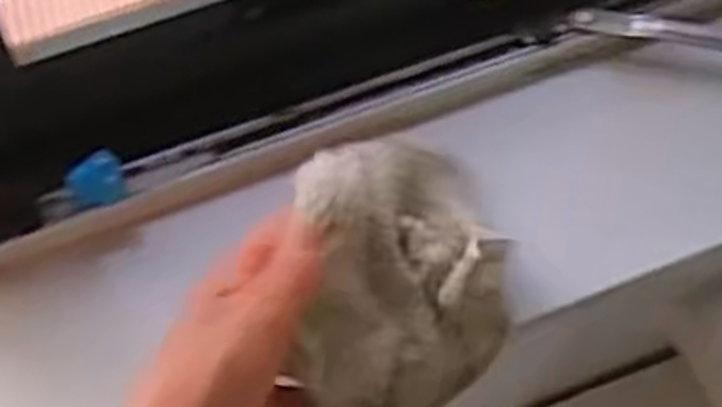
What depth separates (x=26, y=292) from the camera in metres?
0.629

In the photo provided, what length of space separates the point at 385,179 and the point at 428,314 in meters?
0.066

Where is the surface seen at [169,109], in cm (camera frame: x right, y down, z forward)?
(-10.2, -5.0, 60.8)

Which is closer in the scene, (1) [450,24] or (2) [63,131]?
(2) [63,131]

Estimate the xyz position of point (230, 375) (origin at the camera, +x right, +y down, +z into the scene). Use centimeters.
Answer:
(-4.8, 6.3, 41.9)

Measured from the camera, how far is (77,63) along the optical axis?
57.5cm

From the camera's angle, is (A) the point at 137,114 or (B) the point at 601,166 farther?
(B) the point at 601,166

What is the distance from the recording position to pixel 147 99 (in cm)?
60.1

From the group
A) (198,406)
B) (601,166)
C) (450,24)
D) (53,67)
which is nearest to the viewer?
(198,406)

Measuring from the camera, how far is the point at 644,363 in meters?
0.760

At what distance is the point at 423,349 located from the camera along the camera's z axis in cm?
52.8

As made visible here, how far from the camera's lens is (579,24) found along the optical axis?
2.096 feet

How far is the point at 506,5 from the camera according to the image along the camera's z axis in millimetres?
660

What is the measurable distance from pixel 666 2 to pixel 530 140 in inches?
10.19

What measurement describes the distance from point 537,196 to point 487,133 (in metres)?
0.064

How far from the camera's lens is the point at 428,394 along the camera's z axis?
1.789ft

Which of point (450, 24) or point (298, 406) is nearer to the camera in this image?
point (298, 406)

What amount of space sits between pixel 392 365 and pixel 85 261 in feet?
0.658

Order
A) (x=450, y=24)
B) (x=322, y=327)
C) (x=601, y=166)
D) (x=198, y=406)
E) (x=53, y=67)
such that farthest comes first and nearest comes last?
(x=601, y=166)
(x=450, y=24)
(x=53, y=67)
(x=322, y=327)
(x=198, y=406)

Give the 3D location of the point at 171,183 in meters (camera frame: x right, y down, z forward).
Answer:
(-0.098, -0.011, 0.589)

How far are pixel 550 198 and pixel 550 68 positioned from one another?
0.949ft

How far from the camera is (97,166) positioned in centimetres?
56.3

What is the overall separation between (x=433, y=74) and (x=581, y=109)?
295 mm
